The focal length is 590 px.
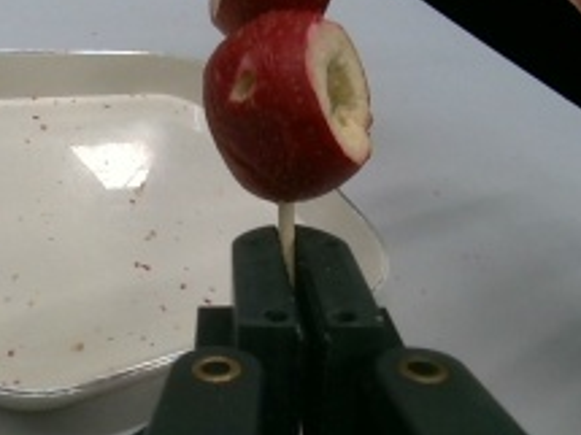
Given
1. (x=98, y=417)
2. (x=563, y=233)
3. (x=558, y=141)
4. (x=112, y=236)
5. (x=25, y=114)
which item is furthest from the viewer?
(x=558, y=141)

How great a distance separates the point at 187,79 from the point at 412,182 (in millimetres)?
119

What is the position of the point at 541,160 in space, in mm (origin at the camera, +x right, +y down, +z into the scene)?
(150, -34, 373)

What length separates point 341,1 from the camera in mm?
482

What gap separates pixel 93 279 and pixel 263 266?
0.316ft

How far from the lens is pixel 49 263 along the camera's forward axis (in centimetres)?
17.0

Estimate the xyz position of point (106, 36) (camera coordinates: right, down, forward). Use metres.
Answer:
(-0.096, -0.094, 0.300)

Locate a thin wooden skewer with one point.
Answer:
(285, 228)

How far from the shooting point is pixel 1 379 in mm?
137

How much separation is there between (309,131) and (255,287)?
0.079 feet

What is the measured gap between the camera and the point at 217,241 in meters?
0.21

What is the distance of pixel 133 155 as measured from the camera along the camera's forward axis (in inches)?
8.87

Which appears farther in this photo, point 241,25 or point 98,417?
point 98,417

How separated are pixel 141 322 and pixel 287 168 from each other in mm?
97

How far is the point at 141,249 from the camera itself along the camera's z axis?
0.19 meters

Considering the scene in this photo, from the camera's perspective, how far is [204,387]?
6.6 centimetres

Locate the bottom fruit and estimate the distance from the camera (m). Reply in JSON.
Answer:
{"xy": [285, 101], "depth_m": 0.084}

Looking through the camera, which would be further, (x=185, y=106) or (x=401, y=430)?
(x=185, y=106)

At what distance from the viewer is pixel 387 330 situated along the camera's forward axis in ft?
0.27
